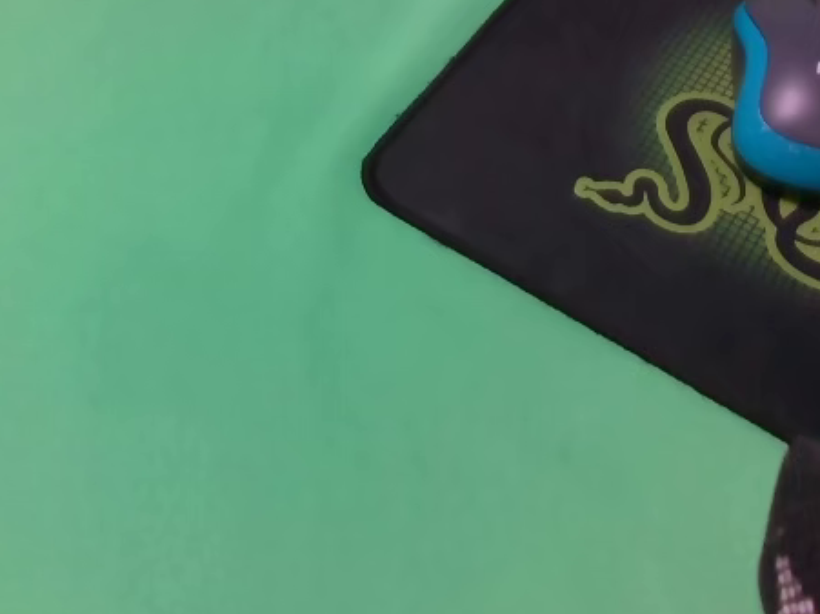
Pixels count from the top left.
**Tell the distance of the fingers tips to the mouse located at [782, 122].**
It measures 34.3 centimetres.

